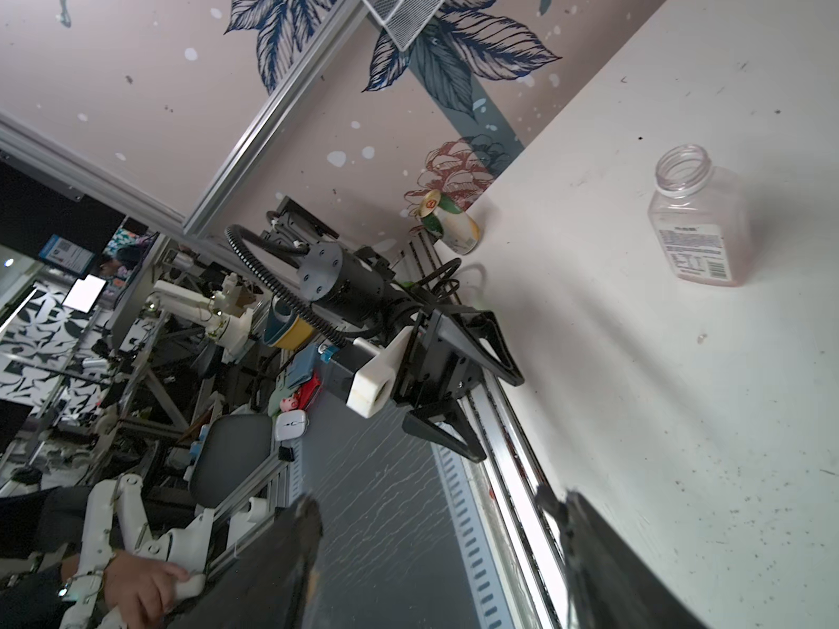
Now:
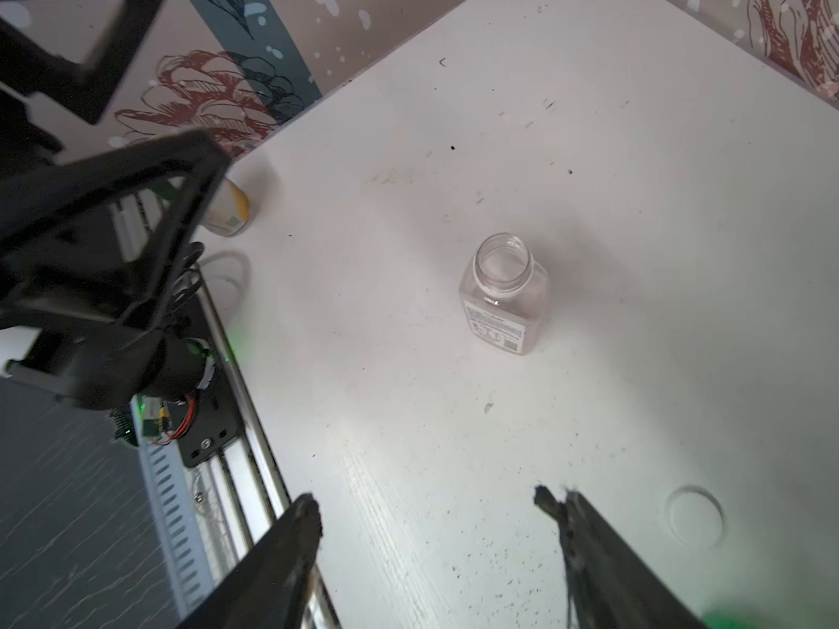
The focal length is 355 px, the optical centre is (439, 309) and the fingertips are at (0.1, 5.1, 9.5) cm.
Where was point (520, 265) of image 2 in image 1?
[697, 161]
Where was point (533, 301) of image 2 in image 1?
[717, 193]
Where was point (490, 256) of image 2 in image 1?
[671, 168]
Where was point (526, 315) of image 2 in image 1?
[715, 212]
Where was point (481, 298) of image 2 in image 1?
[668, 210]
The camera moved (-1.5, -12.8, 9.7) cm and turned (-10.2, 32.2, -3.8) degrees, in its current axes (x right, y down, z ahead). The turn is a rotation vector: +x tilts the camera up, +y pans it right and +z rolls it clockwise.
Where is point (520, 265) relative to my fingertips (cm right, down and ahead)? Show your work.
Match in image 1: (697, 161)
Lens distortion: small, but non-square pixels can throw off triangulation
Depth ≈ 22.9 cm
Right of the camera ≈ 5.2 cm
Down from the camera ≈ -2.6 cm
Offset = (right, down, depth) - fingertips = (5.2, -2.6, 22.9) - (0.1, 5.1, 9.5) = (5.1, -7.7, 13.4) cm
Is that point where the fingertips would close? no
